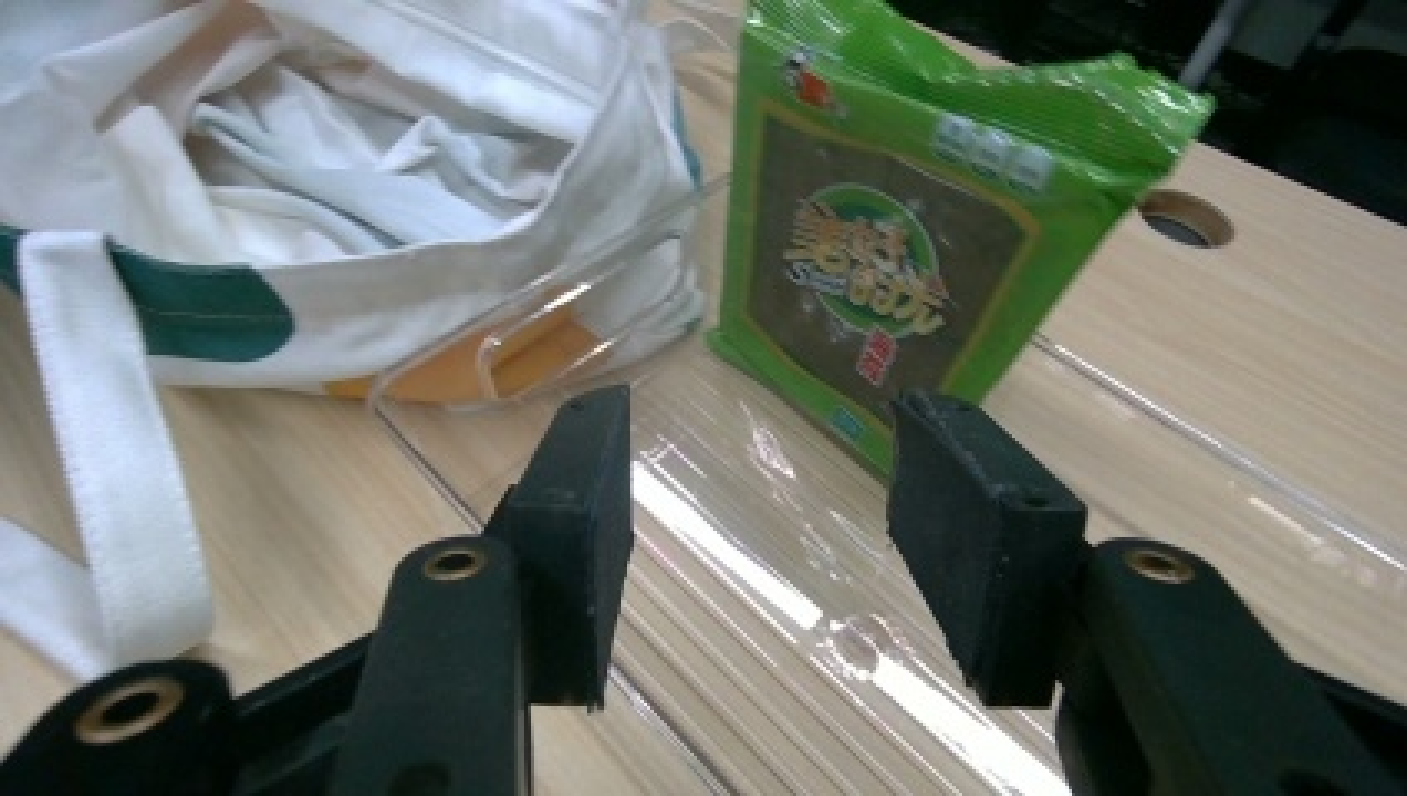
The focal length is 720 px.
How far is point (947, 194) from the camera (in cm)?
18.0
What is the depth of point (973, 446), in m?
0.086
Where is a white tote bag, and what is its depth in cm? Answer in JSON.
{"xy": [306, 174], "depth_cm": 31.8}
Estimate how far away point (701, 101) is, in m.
0.423
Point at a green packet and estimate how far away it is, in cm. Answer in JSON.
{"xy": [940, 177], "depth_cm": 17.8}
